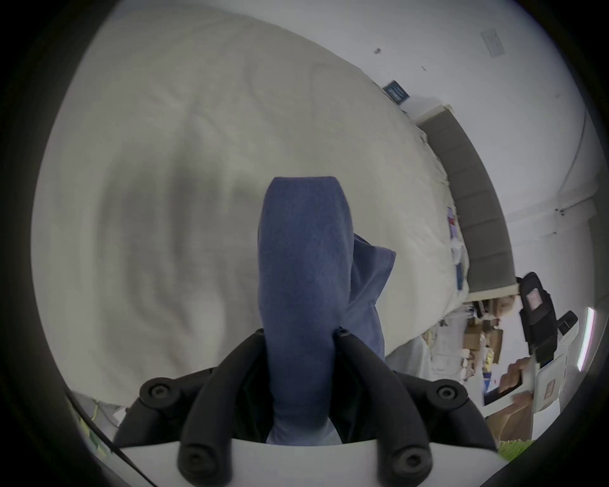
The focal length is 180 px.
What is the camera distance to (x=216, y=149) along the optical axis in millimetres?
160

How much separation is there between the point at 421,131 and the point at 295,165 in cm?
113.4

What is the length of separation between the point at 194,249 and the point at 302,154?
0.588 feet

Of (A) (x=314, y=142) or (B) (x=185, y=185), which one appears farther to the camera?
(A) (x=314, y=142)

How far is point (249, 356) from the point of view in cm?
6.9

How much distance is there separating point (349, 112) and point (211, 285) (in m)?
0.444

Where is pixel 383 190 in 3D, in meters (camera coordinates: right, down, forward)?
(0.160, -0.109, 0.335)

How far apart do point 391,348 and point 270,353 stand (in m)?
0.289

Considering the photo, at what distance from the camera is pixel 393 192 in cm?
36.1

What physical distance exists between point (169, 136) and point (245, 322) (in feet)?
0.672

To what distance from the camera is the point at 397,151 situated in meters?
0.457

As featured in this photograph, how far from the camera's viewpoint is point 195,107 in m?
0.148

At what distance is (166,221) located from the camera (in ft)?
0.408

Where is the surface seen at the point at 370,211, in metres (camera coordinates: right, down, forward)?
(0.110, -0.054, 0.288)

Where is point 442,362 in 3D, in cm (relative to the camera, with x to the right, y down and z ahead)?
(159.2, 138.1, 136.9)

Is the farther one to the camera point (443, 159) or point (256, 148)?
point (443, 159)

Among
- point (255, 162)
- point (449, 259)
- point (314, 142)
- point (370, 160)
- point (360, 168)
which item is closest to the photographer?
point (255, 162)

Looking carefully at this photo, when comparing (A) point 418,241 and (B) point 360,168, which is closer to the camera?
(B) point 360,168

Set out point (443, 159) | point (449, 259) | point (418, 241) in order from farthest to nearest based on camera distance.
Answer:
point (443, 159) → point (449, 259) → point (418, 241)

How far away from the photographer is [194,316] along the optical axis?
125 millimetres

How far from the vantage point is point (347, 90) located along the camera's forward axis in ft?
1.281

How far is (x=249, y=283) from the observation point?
6.22 inches

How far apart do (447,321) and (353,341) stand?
8.069 ft
